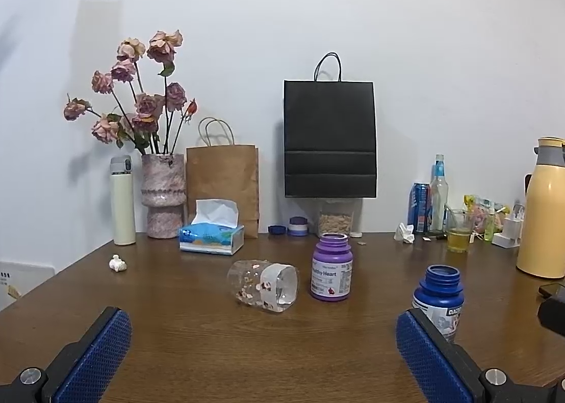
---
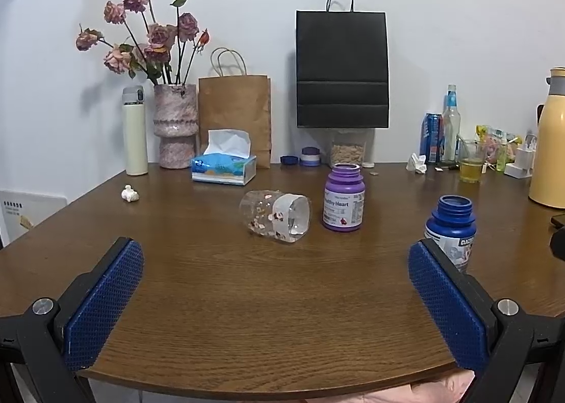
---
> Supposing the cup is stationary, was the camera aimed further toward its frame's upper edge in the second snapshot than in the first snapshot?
no
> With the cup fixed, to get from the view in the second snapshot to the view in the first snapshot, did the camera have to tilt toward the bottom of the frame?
no
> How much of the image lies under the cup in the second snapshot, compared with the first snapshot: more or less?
more
